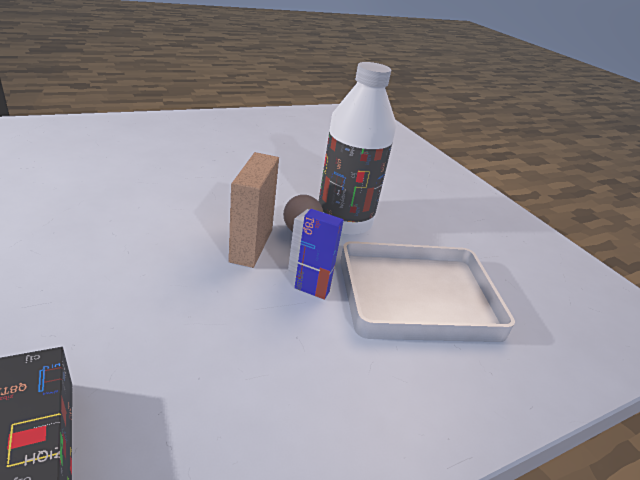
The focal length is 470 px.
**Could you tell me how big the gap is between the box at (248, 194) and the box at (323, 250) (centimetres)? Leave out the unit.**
4.3

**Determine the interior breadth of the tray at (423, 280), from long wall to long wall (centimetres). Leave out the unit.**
10.0

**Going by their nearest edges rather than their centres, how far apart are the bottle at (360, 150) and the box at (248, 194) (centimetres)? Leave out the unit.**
5.4

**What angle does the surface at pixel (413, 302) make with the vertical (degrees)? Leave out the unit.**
90

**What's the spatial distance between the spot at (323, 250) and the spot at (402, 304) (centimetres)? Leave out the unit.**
8.8

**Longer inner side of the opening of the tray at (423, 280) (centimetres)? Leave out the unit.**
12.5

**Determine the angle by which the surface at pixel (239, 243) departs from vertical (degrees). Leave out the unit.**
0

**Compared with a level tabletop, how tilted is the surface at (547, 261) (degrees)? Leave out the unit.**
0

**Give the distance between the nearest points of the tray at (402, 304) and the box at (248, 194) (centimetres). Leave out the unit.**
7.3

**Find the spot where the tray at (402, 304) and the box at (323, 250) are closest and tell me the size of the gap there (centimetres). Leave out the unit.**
1.5

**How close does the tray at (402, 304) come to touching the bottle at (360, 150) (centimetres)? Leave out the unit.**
3.7

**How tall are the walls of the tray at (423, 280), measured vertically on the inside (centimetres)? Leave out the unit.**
1.5

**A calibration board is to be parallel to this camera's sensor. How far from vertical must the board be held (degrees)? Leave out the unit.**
35

